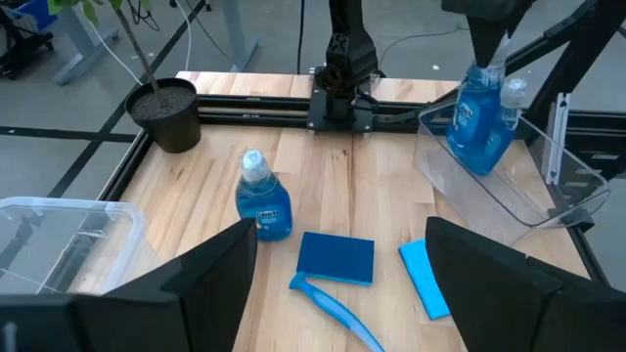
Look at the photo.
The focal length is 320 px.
Q: Give the up/down error between the gripper's forward axis and the soap bottle at (514, 89), measured in the wrist camera view.
[A] 2.3 cm up
[B] 2.3 cm down
A: [A] 2.3 cm up
Q: Sideways distance, fingertips to the soap bottle at (514, 89)?
[A] 26.6 cm right
[B] 26.6 cm left
A: [A] 26.6 cm right
Q: What's the along-axis gap between the gripper tips and the dark blue rectangular sponge at (335, 258)?
[A] 28.3 cm
[B] 11.3 cm
[C] 7.2 cm
[D] 17.9 cm
A: [A] 28.3 cm
Q: Teleop check — nudging the hand 70 cm forward, would it still be short of the soap bottle at (514, 89)?
[A] No
[B] Yes
A: [A] No
